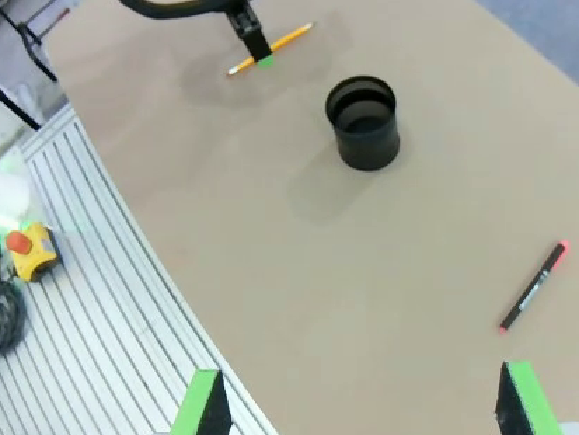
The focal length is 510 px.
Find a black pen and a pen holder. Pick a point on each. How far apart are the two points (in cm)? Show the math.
Black pen: at (558, 253), depth ≈ 58.3 cm
Pen holder: at (359, 101), depth ≈ 61.8 cm
Difference in the image plane ≈ 30.5 cm
Depth difference = 61.8 - 58.3 = 3.5 cm
Total distance = sqrt(difference in the image plane^2 + depth difference^2) = sqrt(30.5^2 + 3.5^2) = 30.7 cm
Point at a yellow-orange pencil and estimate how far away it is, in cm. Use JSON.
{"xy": [293, 35], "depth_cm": 73.2}
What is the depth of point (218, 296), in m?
0.63
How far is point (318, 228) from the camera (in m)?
0.64
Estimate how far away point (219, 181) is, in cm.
67.7
